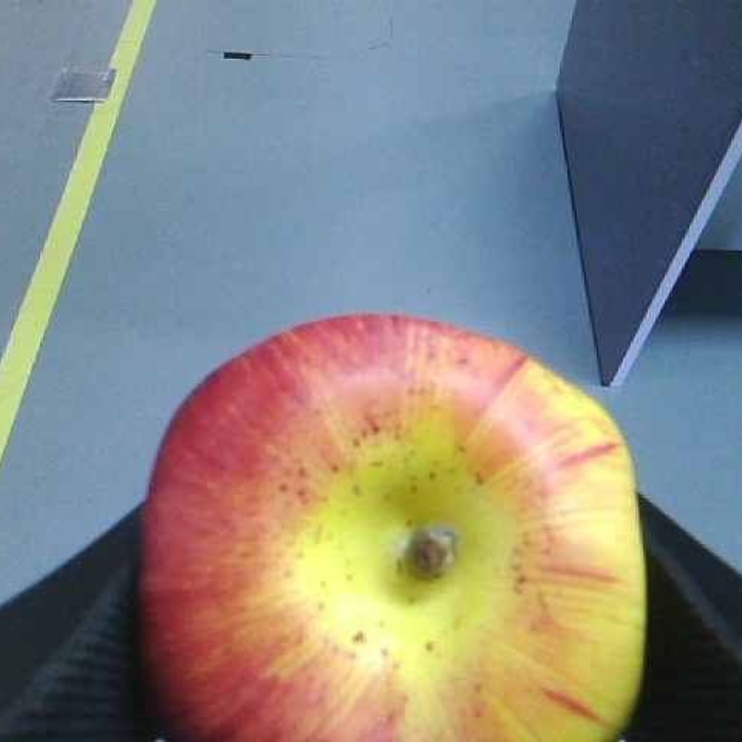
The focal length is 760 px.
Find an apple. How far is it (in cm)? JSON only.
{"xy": [393, 541], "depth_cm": 9.7}
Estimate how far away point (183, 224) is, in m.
1.442
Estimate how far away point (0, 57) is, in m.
1.723
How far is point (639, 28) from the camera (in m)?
1.138
